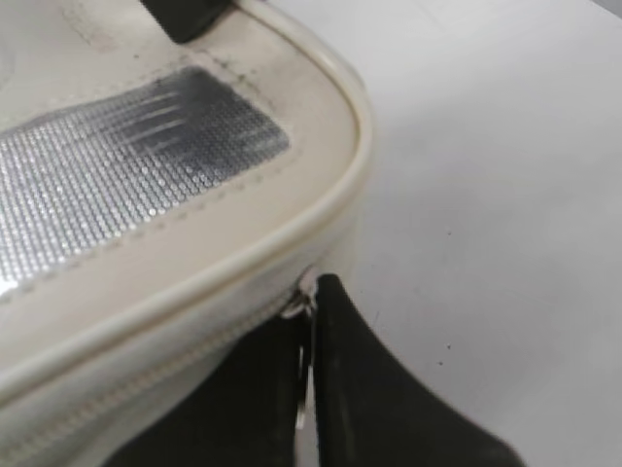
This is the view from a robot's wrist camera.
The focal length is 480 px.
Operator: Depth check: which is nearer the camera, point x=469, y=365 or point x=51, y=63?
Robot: That's point x=51, y=63.
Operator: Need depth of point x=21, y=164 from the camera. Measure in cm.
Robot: 9.3 cm.
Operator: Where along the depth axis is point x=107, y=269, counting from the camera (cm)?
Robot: Looks like 7.4 cm.
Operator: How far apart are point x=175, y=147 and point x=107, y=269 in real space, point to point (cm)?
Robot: I get 2.8 cm.
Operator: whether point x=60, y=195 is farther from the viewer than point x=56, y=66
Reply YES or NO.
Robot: NO.
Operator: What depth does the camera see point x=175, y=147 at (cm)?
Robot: About 9.1 cm.
